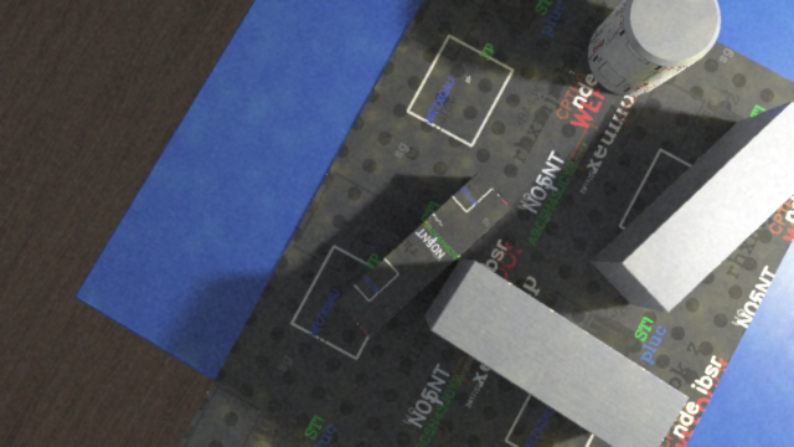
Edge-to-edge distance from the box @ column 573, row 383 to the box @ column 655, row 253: 0.048 m
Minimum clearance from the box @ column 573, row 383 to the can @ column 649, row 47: 0.199 m
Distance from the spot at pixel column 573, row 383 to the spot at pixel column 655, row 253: 0.121 m
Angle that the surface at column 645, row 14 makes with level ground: 0°
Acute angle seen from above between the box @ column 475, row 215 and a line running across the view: 42°
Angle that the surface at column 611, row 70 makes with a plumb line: 0°
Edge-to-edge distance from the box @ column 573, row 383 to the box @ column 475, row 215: 0.005 m
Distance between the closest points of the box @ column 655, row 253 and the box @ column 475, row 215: 0.089 m
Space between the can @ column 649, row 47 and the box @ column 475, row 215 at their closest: 0.141 m
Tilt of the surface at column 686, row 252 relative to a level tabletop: 0°
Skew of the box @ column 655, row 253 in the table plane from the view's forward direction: 45°
